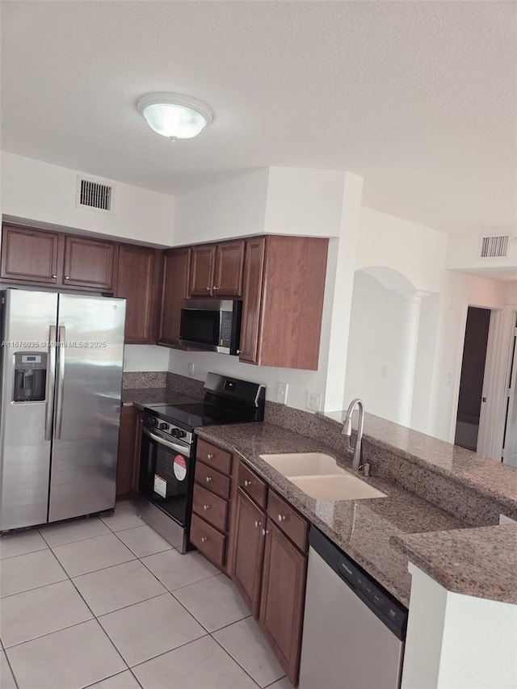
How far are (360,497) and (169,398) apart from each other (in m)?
2.14

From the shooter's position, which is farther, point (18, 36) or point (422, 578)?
point (18, 36)

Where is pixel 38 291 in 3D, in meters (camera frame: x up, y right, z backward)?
(0.37, -1.54, -3.21)

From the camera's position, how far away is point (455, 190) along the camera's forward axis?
2996 millimetres

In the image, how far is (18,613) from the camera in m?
2.38

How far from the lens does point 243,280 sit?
10.1ft

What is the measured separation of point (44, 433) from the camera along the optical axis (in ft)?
10.3

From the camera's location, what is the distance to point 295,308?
2.96 meters

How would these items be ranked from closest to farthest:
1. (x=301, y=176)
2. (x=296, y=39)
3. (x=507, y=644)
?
(x=507, y=644) < (x=296, y=39) < (x=301, y=176)

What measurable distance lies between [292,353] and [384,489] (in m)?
1.09

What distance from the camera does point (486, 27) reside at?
4.63ft

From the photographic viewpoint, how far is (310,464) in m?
2.67

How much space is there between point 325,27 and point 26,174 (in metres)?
2.37

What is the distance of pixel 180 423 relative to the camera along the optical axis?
10.1 ft

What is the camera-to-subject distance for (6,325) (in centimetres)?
297

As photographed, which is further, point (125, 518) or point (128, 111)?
point (125, 518)

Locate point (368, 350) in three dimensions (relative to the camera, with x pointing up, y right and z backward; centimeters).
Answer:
(-6, 117, -486)

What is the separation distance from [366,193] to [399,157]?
0.73 meters

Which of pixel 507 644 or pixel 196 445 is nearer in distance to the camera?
pixel 507 644

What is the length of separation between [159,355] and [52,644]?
2.64 metres

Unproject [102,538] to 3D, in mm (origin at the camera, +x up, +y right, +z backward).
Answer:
(-1361, -1097, -3217)

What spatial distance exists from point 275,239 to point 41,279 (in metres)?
1.79

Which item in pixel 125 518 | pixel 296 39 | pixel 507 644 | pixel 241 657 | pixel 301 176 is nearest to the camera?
pixel 507 644
